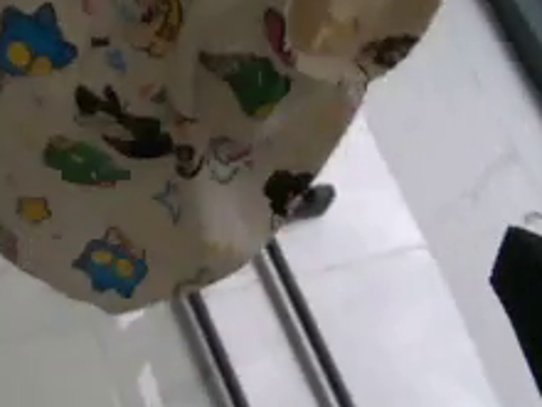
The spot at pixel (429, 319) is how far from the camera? It's roughly 120.0 cm from the lens.
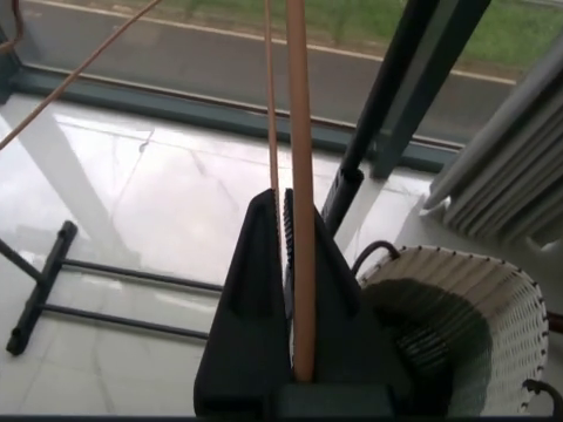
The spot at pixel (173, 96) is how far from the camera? It's roughly 138.1 cm from the lens.
